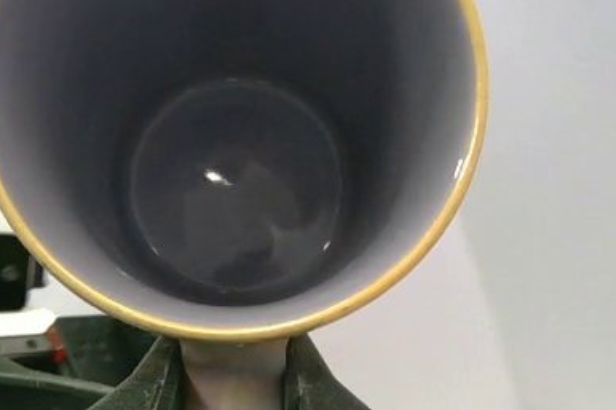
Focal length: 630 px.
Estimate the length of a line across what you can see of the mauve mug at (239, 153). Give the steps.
Real span ≈ 7.9 cm
Edge pixels: (49, 270), (475, 9)
Span in pixels = √((475 − 49)² + (270 − 9)²) = 500 px
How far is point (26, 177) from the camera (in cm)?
11.2
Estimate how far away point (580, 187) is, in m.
0.68
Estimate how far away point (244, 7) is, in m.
0.14
